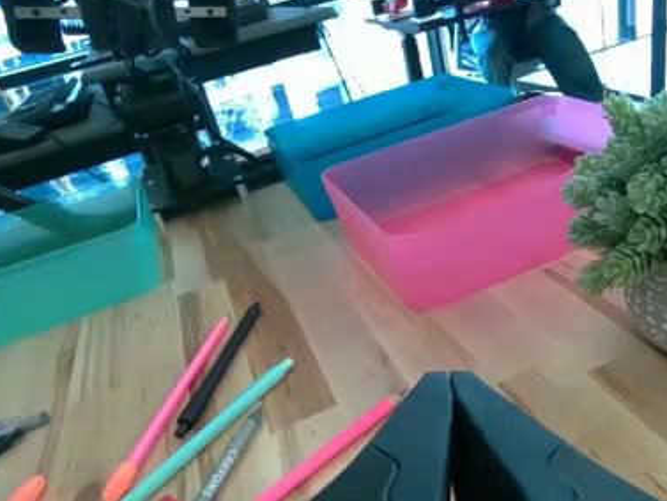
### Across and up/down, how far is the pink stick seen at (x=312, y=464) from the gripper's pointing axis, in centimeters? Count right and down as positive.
-5.9, 14.0

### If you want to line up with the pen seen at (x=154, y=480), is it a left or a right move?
left

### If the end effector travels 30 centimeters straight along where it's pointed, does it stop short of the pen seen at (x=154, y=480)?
nope

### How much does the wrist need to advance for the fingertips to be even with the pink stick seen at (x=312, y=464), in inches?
6.5

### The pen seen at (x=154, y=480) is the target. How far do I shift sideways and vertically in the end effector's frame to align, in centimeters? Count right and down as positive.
-14.9, 15.4

